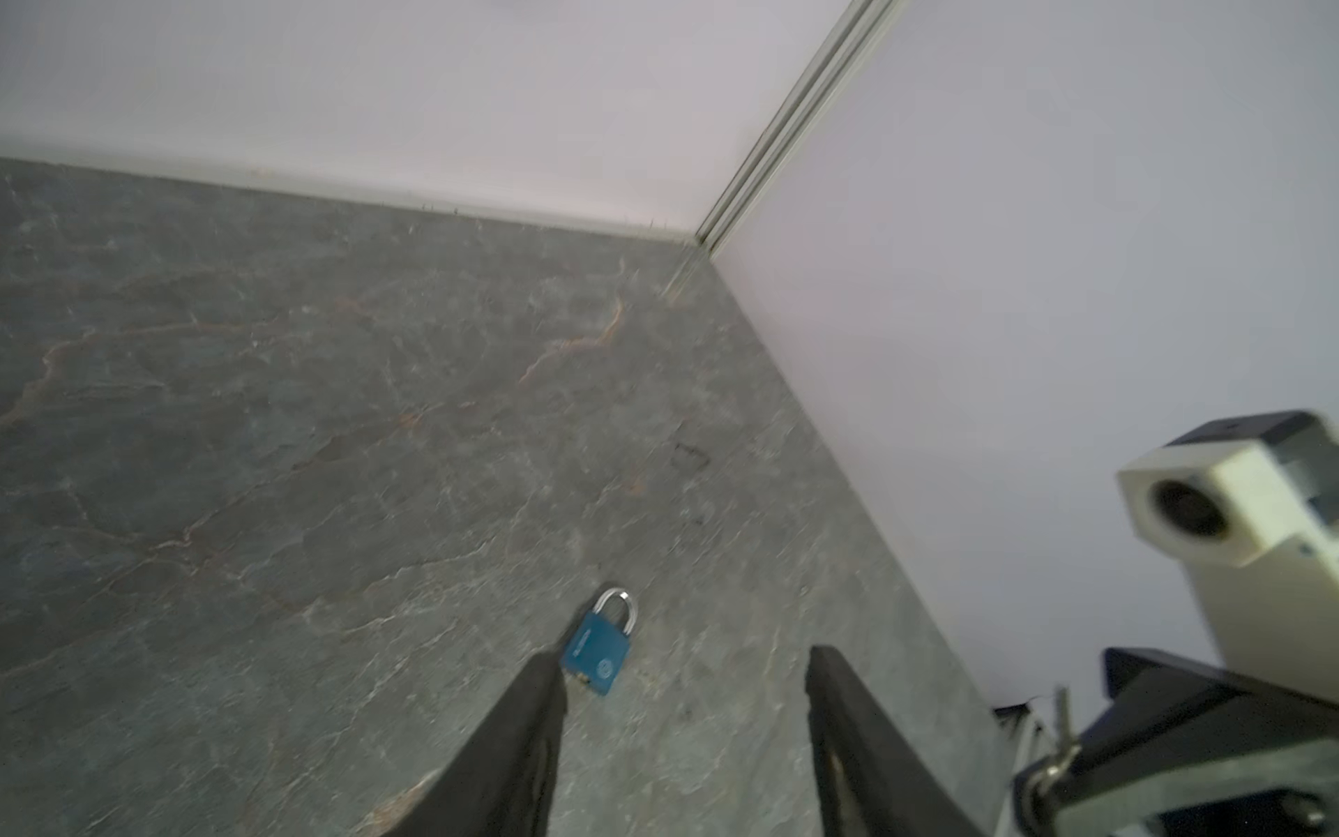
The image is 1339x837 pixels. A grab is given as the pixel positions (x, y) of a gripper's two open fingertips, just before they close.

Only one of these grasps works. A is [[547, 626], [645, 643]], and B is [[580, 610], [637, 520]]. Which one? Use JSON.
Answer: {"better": "A", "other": "finger_hits_object"}

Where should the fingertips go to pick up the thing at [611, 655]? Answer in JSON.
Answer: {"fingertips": [[570, 605], [635, 658]]}

